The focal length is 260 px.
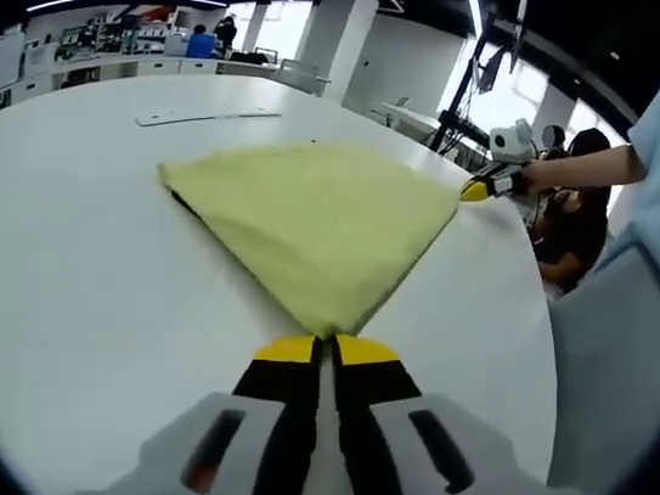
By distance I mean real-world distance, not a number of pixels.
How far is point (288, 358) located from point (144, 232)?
0.127 m

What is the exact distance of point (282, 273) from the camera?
151 millimetres

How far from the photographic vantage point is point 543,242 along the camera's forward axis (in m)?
0.814

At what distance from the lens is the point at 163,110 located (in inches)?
12.47

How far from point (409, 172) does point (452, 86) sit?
463.2 cm

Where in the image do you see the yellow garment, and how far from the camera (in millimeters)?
(317, 215), 206 millimeters

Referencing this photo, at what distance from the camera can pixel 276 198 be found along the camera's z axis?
208 mm

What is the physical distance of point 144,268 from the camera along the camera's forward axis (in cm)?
12.1

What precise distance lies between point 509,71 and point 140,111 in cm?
143.1

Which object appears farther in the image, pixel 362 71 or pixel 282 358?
pixel 362 71

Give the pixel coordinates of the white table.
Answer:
(68, 293)

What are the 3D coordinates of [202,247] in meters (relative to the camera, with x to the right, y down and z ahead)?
(-0.082, 0.001, 0.151)

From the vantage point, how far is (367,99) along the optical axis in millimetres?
4374

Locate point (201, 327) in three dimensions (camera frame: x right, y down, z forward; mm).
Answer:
(-63, 41, 112)

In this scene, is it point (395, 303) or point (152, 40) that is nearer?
point (395, 303)

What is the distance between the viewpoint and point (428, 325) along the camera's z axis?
162mm

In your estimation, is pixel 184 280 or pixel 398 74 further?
pixel 398 74

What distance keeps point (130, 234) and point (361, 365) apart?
0.159 meters

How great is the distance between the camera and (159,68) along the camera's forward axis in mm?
1315
